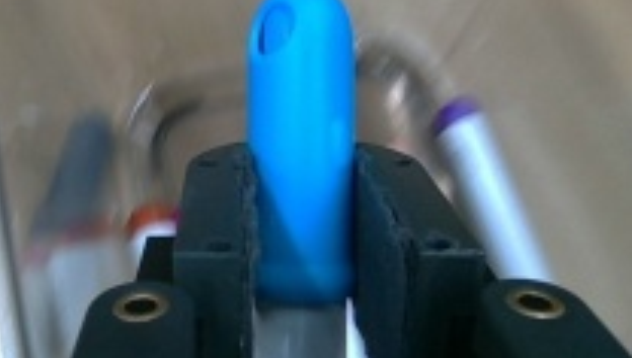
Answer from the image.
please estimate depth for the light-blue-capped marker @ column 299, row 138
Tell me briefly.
Looks like 98 millimeters.
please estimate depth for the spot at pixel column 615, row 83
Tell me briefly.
Looks like 268 millimeters.
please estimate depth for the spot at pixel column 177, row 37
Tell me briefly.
Looks like 252 millimeters.
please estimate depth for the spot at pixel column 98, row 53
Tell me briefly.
Looks like 245 millimeters.
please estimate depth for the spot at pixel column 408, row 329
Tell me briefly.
Looks like 73 millimeters.
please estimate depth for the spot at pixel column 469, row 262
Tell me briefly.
Looks like 73 millimeters.
